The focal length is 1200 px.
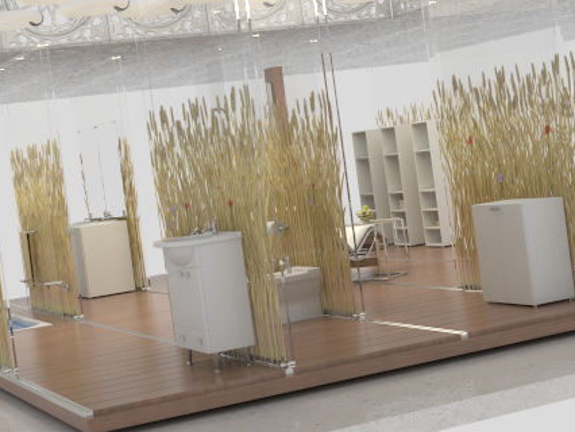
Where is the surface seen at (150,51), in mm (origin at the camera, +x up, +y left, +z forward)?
(1159, 969, 8396)

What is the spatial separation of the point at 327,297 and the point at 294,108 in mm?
1478

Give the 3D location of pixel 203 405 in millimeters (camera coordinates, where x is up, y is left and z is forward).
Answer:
(-1083, 484, 6855)

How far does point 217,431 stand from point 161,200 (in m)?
2.53

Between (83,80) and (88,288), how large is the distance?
8.58 feet

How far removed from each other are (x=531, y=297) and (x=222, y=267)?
2352 millimetres

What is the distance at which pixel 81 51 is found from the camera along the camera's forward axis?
45.3 feet

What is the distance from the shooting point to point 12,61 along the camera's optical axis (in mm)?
11941

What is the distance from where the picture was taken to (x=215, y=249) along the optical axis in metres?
7.34

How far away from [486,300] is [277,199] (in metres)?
1.93

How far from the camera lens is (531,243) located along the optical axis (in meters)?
8.40

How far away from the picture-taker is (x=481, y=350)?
7.95 meters

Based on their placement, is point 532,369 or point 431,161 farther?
point 431,161

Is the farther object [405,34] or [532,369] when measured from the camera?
[405,34]

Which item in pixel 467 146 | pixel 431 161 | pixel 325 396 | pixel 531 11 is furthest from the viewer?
pixel 431 161

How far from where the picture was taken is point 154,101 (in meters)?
8.46

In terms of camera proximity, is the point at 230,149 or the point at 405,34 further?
the point at 405,34

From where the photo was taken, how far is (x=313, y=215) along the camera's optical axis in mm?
9232

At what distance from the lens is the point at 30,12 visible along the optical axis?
12135 mm

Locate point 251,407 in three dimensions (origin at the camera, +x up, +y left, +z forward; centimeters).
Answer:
(-111, 21, 702)

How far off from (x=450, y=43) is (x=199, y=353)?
3.23 meters

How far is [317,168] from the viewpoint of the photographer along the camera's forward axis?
9.07 meters

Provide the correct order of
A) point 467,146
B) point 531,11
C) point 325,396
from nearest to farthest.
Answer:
1. point 325,396
2. point 531,11
3. point 467,146
